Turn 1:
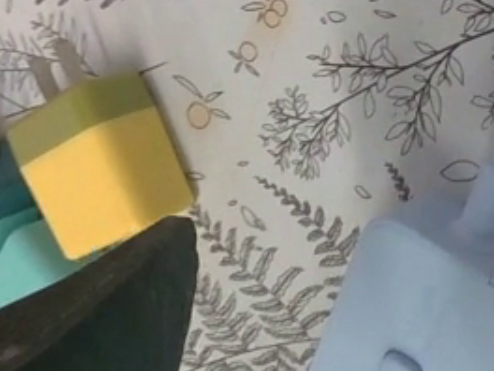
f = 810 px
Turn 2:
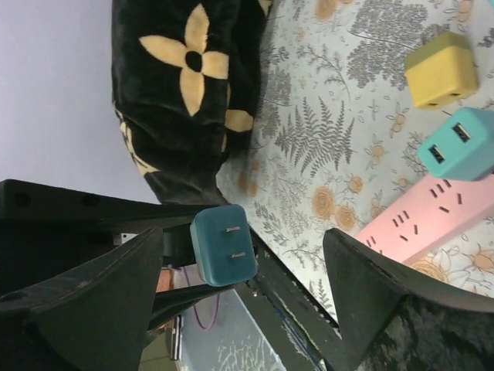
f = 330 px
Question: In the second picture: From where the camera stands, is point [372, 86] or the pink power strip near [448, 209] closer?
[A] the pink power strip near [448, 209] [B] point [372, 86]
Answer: [A] the pink power strip near [448, 209]

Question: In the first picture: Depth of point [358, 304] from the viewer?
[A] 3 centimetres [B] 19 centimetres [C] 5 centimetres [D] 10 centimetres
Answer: [B] 19 centimetres

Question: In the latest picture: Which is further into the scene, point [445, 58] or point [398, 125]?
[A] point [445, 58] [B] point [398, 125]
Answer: [B] point [398, 125]

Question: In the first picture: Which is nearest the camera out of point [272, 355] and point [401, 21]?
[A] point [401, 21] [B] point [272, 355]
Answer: [A] point [401, 21]

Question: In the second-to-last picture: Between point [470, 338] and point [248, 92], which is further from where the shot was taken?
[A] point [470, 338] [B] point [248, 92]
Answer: [B] point [248, 92]

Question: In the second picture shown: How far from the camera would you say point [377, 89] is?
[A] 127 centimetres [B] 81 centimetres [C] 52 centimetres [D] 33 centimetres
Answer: [D] 33 centimetres

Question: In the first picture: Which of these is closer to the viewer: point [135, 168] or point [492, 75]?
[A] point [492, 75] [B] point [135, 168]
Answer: [A] point [492, 75]

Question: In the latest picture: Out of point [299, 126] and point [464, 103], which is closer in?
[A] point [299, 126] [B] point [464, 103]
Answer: [B] point [464, 103]

